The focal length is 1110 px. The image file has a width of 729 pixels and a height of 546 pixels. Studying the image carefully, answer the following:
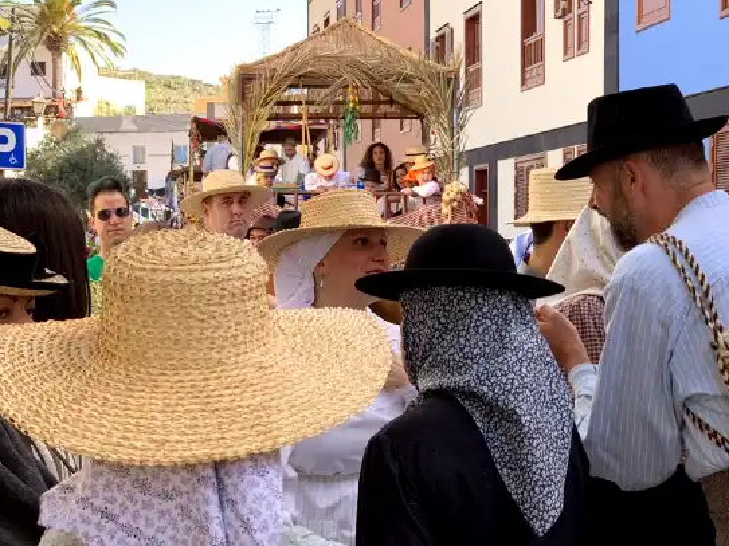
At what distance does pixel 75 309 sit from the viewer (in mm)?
3720

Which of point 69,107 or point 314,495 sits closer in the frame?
point 314,495

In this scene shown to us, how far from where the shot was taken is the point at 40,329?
6.82ft

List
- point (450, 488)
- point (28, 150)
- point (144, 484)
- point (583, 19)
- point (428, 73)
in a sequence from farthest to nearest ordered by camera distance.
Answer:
point (28, 150), point (583, 19), point (428, 73), point (450, 488), point (144, 484)

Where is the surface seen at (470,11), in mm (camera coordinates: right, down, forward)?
(2127, -5252, 22184)

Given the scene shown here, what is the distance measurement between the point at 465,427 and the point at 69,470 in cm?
115

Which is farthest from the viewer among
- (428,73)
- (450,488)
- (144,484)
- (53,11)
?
(53,11)

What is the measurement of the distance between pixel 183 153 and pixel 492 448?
44210mm

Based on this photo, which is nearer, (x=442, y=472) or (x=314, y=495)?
(x=442, y=472)

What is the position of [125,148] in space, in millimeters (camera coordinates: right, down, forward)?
(-15274, -7991, 71720)

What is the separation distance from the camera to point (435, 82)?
41.1 feet

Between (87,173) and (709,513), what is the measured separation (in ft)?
142

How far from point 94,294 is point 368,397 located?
15.1ft

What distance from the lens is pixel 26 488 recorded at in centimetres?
249

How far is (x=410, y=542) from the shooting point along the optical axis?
92.7 inches

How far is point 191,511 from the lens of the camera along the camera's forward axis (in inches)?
70.1

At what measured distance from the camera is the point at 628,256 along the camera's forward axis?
278 cm

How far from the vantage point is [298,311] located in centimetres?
221

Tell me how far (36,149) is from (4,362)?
48058 millimetres

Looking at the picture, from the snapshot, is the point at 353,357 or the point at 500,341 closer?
the point at 353,357

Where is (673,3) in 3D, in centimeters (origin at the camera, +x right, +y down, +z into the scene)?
(398, -348, 1414)

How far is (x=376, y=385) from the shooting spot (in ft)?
6.60

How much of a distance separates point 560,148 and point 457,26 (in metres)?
6.53
